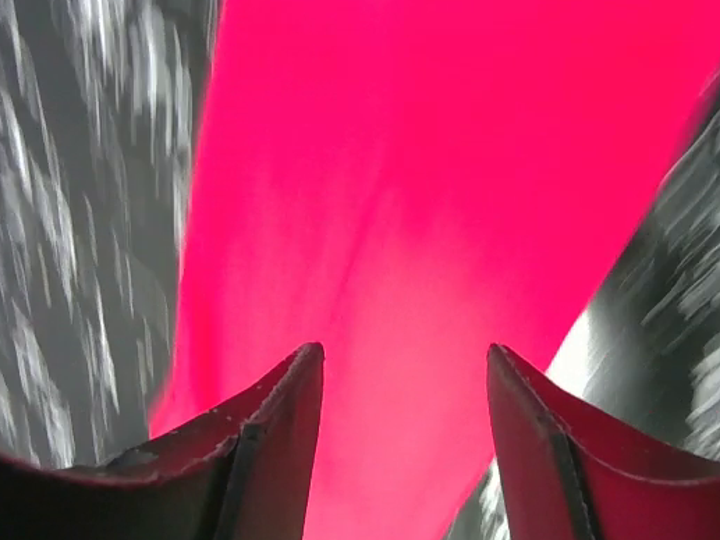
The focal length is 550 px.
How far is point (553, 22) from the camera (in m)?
0.233
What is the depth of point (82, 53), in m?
0.305
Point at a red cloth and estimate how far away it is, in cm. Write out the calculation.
Pixel: (446, 127)
Opposite edges: (211, 84), (586, 301)
Span in pixels = sqrt((586 - 211)**2 + (301 - 84)**2) = 433 px
Physical span ~ 22.4 cm
Depth = focal length * physical span / span in pixels = 550 * 22.4 / 433 = 28.5 cm
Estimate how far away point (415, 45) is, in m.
0.251
